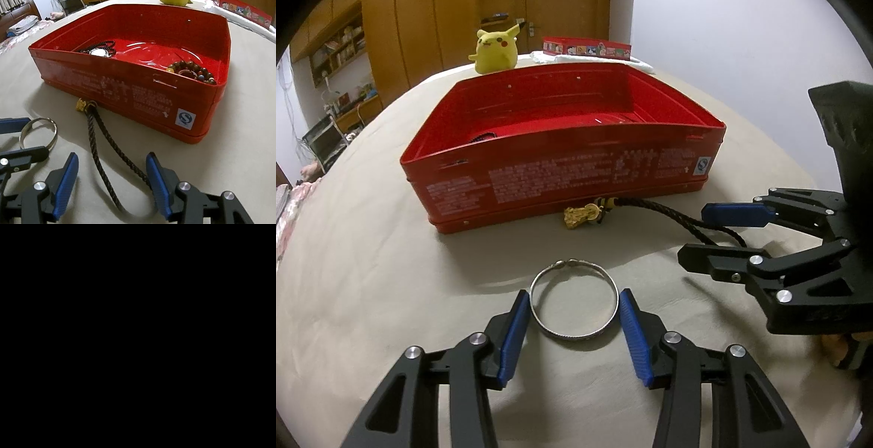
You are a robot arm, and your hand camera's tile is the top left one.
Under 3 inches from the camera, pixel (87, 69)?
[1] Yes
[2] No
2
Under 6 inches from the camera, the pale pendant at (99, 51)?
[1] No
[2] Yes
1
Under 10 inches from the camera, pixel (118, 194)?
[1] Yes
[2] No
1
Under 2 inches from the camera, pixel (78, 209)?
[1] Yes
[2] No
2
